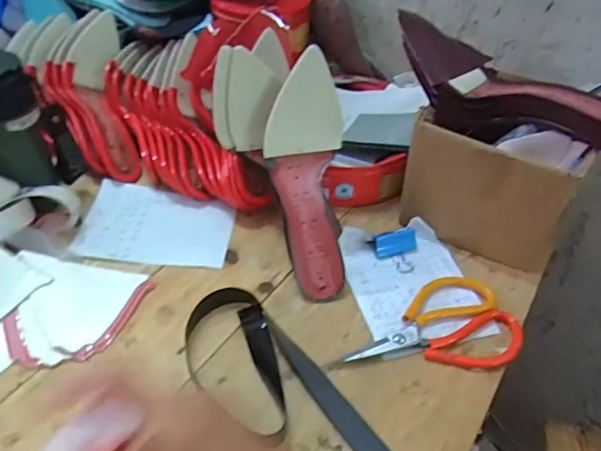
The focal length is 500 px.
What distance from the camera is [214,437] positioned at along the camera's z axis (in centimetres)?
24.2

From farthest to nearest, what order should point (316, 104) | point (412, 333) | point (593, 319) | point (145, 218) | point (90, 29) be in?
point (593, 319), point (90, 29), point (145, 218), point (316, 104), point (412, 333)

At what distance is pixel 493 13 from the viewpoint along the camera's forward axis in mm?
670

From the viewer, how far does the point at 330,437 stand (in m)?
0.427

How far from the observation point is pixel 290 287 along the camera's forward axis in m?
0.549

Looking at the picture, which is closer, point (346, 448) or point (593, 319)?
point (346, 448)

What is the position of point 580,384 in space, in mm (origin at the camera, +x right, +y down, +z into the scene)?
(493, 280, 882)

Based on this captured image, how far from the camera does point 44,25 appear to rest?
753 millimetres

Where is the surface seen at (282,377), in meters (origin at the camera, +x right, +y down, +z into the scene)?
(-0.017, 0.141, 0.466)

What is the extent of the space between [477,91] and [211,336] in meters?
0.404

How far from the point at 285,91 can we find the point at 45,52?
392 mm

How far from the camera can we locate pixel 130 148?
2.248 ft

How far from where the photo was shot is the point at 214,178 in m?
0.632

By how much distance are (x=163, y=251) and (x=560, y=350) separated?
714mm

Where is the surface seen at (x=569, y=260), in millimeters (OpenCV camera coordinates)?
(433, 56, 806)

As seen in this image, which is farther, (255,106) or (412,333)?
(255,106)

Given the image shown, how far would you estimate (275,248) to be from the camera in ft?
1.923

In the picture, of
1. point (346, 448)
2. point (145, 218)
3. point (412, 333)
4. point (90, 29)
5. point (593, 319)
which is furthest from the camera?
point (593, 319)

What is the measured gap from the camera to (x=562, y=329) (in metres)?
0.870

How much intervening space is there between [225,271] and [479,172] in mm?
298

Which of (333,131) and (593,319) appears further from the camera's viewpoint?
(593,319)

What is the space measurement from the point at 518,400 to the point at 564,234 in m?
0.357

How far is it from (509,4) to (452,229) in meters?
0.312
